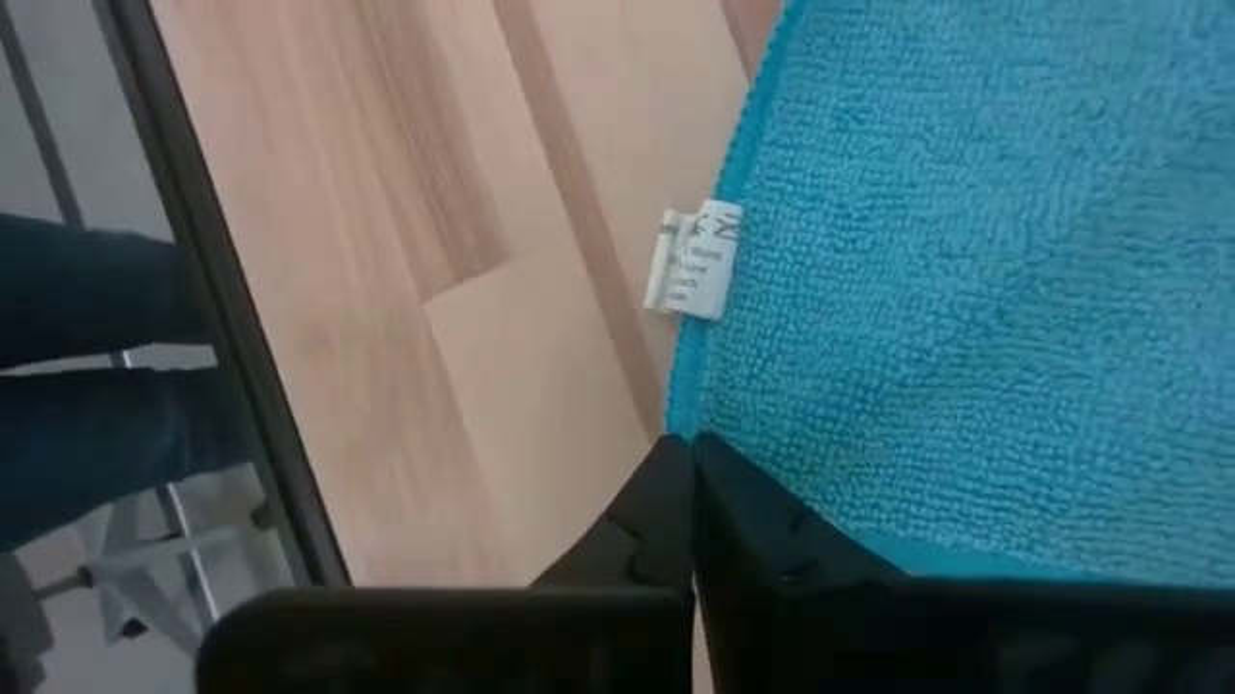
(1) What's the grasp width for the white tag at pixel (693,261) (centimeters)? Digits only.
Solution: 1.5
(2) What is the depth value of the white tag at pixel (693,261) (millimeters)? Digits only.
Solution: 117
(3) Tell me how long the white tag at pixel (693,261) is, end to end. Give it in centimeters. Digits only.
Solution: 2.1
